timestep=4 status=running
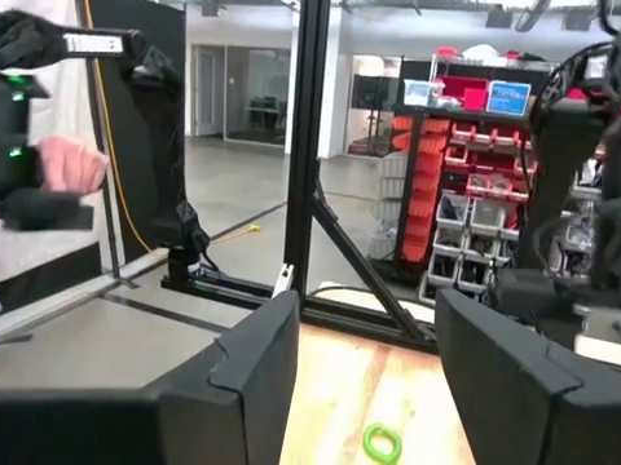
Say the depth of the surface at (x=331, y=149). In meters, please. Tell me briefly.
Maybe 5.35 metres.
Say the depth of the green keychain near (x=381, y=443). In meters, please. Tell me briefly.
About 0.50 metres from the camera.
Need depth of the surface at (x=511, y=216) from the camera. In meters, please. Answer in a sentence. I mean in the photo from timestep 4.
I'd estimate 2.11 metres.
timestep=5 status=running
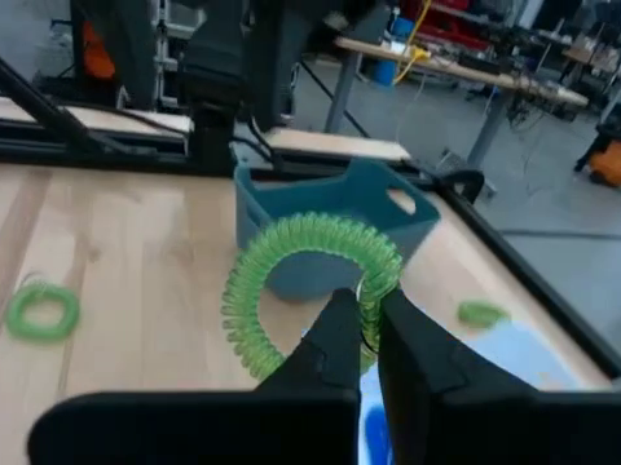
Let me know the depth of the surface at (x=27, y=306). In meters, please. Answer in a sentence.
I'd estimate 0.33 metres.
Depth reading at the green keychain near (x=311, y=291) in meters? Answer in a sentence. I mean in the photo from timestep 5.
It's about 0.40 metres away.
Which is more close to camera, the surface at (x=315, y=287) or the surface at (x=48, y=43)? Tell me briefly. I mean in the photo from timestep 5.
Going with the surface at (x=315, y=287).
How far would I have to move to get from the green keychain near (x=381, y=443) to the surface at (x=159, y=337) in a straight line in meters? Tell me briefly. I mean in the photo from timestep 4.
Just about 1.88 metres.
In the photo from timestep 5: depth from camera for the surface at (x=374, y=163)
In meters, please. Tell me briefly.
Maybe 0.51 metres.
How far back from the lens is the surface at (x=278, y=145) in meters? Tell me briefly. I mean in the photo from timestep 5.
Depth: 0.64 metres.
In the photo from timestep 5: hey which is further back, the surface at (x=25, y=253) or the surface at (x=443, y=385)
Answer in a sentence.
I think the surface at (x=25, y=253).
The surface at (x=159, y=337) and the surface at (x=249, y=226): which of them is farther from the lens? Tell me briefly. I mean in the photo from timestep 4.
Farther: the surface at (x=249, y=226)
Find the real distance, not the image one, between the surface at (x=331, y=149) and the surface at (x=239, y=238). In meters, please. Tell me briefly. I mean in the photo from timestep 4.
Somewhere around 2.28 metres.
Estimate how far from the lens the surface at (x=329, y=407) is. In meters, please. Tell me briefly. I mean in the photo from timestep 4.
Around 0.56 metres.
